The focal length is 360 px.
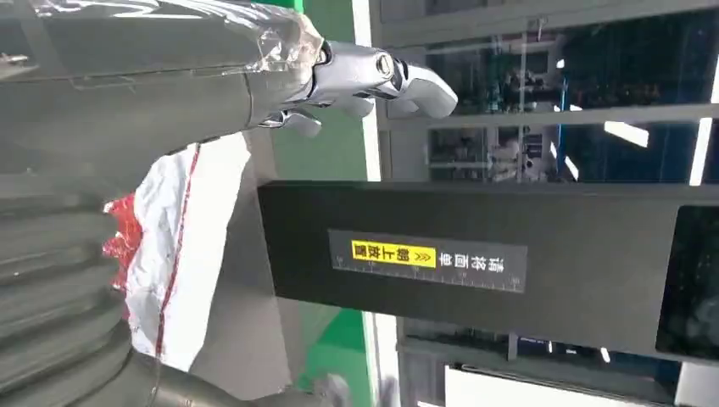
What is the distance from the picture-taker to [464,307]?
0.37m

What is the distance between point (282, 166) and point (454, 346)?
2861mm

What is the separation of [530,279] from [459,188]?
0.11 metres

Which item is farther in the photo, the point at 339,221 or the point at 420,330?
the point at 420,330

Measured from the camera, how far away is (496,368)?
2668 mm

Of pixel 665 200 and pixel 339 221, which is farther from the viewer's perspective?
pixel 339 221

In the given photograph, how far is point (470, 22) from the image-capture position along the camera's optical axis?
2.24 meters

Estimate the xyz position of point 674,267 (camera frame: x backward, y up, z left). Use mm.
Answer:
(-292, -51, -252)

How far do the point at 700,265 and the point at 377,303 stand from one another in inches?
11.43

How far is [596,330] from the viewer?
1.078ft

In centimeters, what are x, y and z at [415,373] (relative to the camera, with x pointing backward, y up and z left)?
(-316.4, -147.4, -43.9)

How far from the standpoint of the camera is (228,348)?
1.315ft

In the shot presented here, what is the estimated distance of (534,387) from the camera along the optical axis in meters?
2.45

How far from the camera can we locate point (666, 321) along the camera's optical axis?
305 millimetres

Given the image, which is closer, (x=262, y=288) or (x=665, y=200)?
(x=665, y=200)

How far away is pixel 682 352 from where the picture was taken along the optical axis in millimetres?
307

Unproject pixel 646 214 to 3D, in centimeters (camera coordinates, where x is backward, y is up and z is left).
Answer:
(-28.7, -0.7, -22.6)

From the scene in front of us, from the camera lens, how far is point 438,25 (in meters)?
2.30

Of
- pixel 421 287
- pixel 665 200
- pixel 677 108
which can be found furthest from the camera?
pixel 677 108

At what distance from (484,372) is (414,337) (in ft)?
2.25

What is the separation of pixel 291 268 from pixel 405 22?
7.609 ft

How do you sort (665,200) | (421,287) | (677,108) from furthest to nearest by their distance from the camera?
1. (677,108)
2. (421,287)
3. (665,200)

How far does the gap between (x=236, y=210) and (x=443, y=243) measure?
22.8 cm
